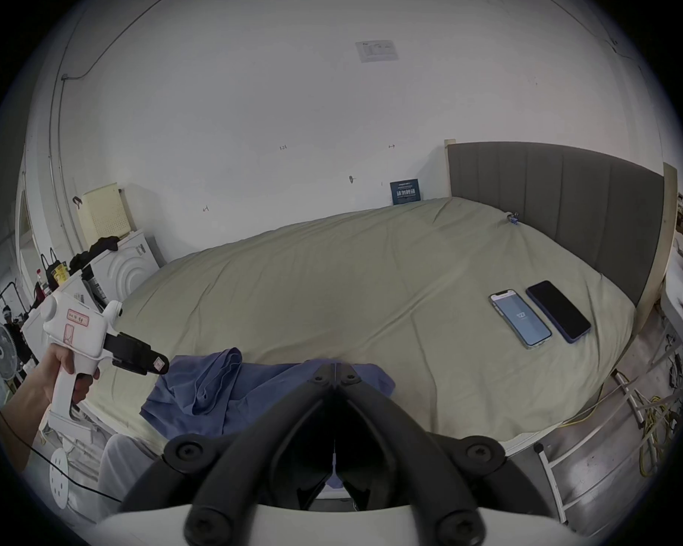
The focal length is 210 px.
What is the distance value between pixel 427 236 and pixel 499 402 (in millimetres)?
542

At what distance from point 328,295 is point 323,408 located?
16.52 inches

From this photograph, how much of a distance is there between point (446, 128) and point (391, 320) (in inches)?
50.08

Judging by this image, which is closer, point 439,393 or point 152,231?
point 439,393

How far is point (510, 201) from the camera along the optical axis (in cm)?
58.9

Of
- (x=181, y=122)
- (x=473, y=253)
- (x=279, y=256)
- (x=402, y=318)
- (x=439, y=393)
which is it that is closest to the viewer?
(x=439, y=393)

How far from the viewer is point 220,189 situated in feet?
3.805

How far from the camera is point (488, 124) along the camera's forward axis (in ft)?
3.084

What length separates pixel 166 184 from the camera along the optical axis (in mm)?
1099

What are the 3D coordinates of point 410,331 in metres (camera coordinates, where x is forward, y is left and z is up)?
(0.351, -0.121, -0.103)

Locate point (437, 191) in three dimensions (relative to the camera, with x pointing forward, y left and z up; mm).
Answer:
(1192, -608, 518)

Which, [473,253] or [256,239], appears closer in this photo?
[473,253]

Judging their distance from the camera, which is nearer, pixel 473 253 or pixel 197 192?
pixel 473 253

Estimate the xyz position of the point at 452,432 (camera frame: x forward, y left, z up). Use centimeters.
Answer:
(18.8, -13.9, -19.6)

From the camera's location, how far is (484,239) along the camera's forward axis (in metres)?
0.536

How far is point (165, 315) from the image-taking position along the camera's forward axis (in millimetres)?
570

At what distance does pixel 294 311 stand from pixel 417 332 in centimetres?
26.9

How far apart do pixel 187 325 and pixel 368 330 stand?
0.507 metres

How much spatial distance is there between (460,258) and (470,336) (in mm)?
254

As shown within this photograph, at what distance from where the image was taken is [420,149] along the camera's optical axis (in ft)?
3.518

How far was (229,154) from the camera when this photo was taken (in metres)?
1.060

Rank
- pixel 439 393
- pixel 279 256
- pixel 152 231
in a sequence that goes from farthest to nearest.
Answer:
pixel 152 231
pixel 279 256
pixel 439 393

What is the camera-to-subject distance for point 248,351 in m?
0.378
